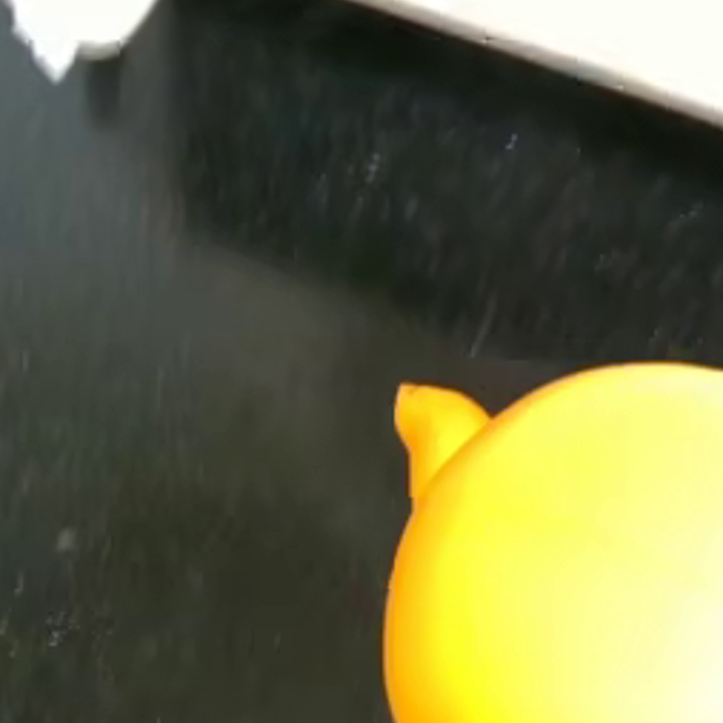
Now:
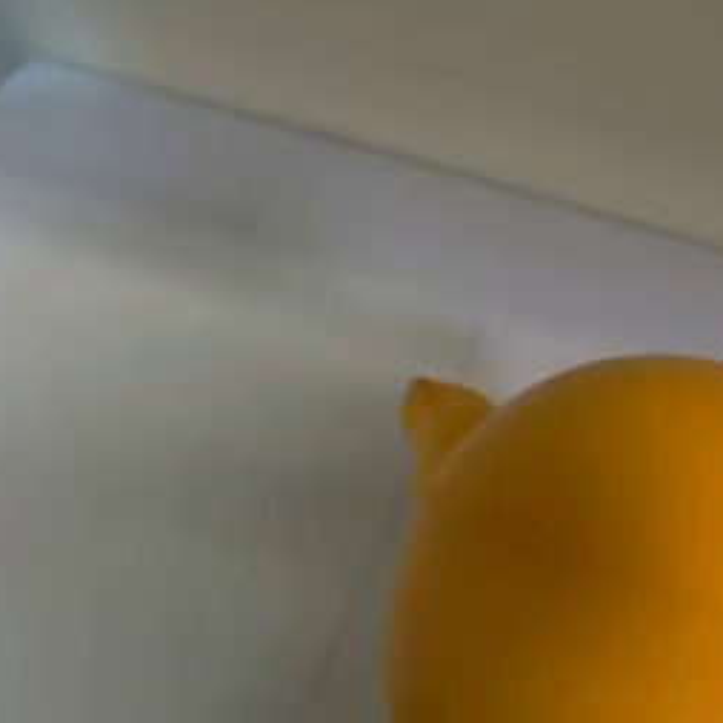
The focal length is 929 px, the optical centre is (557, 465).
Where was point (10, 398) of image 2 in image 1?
out of view
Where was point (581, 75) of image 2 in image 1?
out of view
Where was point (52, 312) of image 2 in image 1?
out of view
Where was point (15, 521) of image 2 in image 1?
out of view
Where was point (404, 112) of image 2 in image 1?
out of view
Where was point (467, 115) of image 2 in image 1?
out of view
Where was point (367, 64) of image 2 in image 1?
out of view
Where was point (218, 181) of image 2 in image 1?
out of view
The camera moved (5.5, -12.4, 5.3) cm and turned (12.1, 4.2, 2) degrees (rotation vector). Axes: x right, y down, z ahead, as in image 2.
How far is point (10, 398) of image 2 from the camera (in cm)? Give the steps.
Match in image 1: out of view, so can't triangulate
Estimated depth ≈ 20.4 cm
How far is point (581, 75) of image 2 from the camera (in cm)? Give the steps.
Match in image 1: out of view, so can't triangulate
Estimated depth ≈ 21.2 cm
